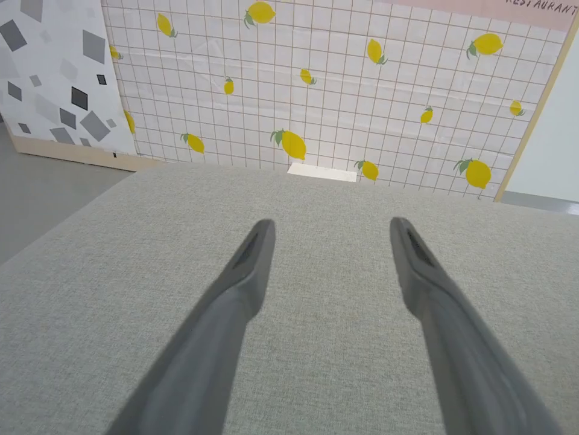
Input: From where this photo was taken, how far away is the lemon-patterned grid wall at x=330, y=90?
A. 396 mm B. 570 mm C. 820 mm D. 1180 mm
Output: C
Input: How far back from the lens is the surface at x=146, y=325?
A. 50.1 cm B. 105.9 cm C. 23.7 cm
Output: C
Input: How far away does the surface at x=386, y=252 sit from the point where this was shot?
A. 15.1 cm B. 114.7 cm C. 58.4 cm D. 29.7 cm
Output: D
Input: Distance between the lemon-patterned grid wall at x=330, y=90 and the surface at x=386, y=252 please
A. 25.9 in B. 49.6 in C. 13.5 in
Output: A
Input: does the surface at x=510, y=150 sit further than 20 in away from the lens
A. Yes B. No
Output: A
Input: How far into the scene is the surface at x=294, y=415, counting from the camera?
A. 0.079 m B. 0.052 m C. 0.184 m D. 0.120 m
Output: C
